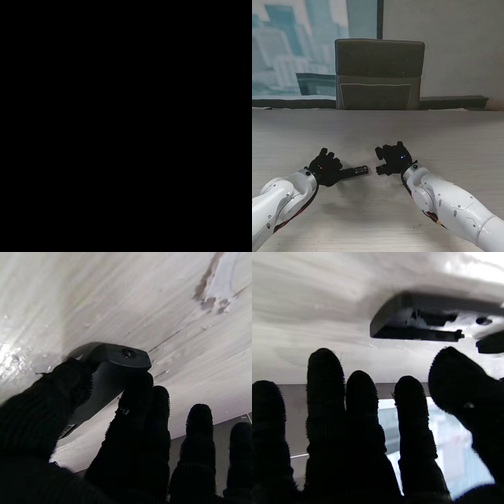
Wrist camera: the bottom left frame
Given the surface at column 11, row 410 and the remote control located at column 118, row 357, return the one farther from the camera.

the remote control located at column 118, row 357

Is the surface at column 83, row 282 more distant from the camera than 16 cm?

no

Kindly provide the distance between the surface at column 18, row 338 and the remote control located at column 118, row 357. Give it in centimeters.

4.8 cm

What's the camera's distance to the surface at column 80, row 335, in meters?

0.095 m

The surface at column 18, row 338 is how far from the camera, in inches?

3.5 in

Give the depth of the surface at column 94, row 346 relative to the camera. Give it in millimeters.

105 mm

